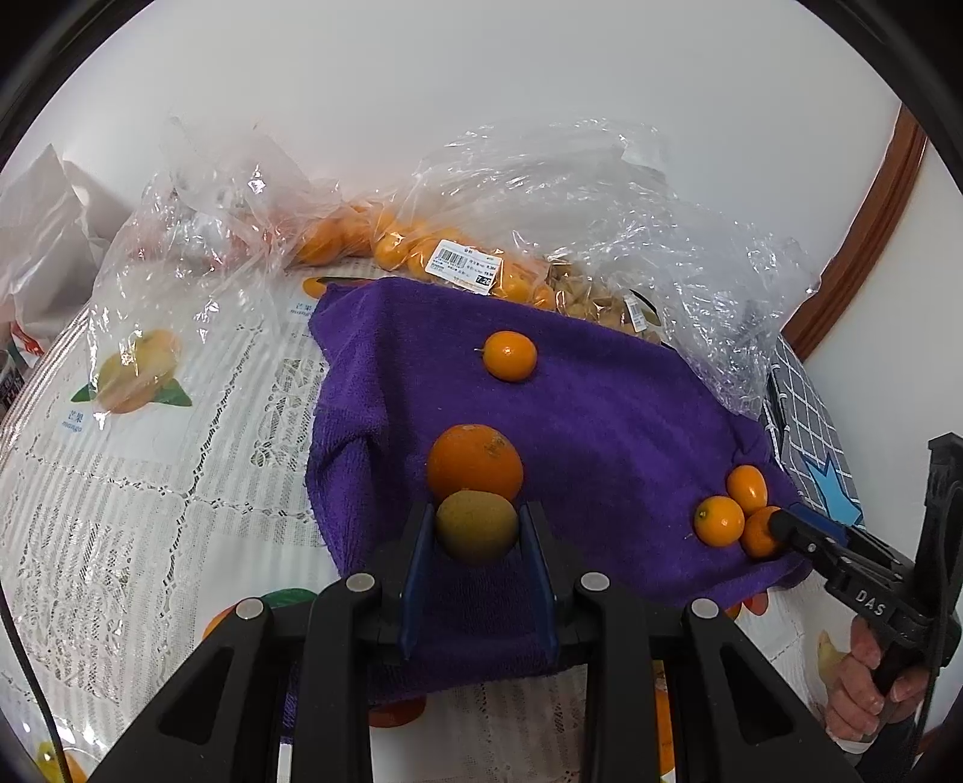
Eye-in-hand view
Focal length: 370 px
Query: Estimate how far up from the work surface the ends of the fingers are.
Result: About 3.3 cm.
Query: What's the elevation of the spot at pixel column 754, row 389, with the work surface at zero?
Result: About 5.6 cm.
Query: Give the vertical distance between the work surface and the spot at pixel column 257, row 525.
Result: About 0.0 cm.
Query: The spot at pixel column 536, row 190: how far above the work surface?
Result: About 9.8 cm.
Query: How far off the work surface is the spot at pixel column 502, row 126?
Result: About 15.0 cm.
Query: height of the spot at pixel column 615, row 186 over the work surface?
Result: About 13.7 cm.
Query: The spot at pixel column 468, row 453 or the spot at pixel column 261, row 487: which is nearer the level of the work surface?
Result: The spot at pixel column 261, row 487.
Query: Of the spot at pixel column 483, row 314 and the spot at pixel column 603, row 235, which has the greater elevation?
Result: The spot at pixel column 603, row 235.
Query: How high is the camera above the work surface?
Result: About 14.4 cm.
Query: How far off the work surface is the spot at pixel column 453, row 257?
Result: About 2.7 cm.
